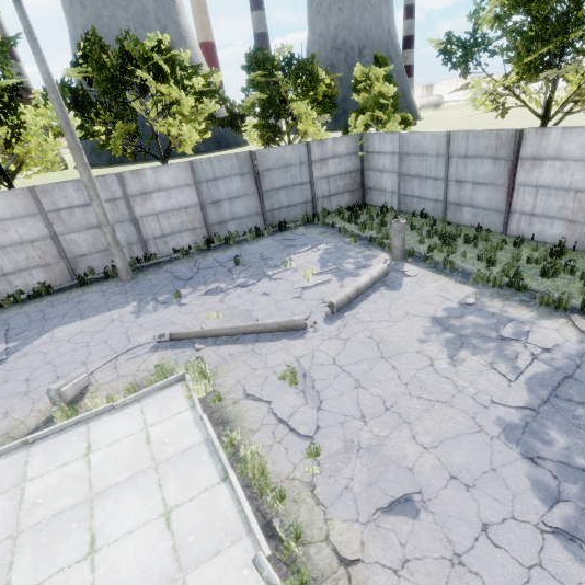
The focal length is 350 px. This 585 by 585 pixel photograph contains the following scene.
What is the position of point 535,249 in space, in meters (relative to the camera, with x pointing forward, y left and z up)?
(11.69, -8.35, 1.47)

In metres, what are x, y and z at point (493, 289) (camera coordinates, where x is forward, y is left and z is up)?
(9.78, -5.79, 0.07)

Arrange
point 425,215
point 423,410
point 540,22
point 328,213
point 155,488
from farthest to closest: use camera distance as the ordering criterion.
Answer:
1. point 328,213
2. point 425,215
3. point 540,22
4. point 423,410
5. point 155,488

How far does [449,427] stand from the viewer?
578 centimetres

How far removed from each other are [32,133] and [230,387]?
53.4 ft

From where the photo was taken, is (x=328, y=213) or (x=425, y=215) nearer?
(x=425, y=215)

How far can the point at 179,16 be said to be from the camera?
71.9 metres

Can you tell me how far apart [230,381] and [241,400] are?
0.71 metres

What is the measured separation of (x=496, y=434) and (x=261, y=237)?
44.7ft

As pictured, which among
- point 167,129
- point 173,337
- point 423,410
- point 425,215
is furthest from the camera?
point 167,129

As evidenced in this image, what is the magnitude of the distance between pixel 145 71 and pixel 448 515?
2104 centimetres

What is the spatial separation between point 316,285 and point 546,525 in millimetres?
8456

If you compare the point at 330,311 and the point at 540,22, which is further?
the point at 540,22

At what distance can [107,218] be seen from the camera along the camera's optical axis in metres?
13.2

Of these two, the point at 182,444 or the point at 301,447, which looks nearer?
the point at 301,447

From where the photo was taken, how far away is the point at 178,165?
50.3ft

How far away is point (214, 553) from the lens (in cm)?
455

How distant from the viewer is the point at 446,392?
652 centimetres

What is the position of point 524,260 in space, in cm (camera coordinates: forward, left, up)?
(1124, -767, 105)

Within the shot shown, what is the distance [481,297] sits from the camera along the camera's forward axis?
9.49m

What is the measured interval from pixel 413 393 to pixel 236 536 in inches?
155

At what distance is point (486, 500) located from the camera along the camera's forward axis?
4613mm

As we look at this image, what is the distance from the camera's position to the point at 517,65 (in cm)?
1172
